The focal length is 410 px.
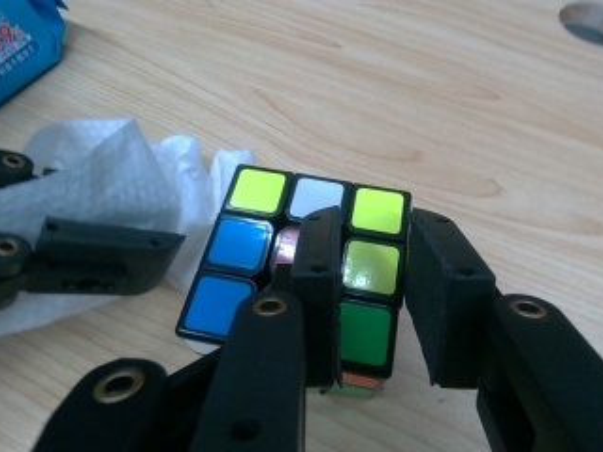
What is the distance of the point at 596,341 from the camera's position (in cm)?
15.2

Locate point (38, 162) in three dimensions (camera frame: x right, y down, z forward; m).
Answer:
(-0.092, -0.022, 0.150)

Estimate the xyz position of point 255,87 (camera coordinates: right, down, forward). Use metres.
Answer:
(-0.025, -0.077, 0.231)

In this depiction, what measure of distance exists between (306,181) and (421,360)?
0.288 feet

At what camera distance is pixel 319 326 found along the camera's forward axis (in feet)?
0.247

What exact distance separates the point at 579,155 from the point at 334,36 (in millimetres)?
156

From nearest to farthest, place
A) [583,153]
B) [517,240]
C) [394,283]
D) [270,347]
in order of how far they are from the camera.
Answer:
[270,347] → [394,283] → [517,240] → [583,153]

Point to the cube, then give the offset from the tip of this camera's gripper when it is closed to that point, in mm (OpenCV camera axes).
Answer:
(368, 268), offset (-2, 3, -19)

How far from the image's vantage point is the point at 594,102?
0.713ft

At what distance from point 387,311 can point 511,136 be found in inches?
6.46

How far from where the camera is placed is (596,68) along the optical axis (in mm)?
232

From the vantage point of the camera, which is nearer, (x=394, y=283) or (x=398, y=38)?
(x=394, y=283)

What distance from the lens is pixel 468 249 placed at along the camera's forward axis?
0.260 ft

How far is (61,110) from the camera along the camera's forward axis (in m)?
0.227

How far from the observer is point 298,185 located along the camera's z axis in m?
0.108

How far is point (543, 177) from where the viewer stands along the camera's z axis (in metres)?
0.192

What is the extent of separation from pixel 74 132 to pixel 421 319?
0.434 feet

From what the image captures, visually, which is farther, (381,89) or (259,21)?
(259,21)
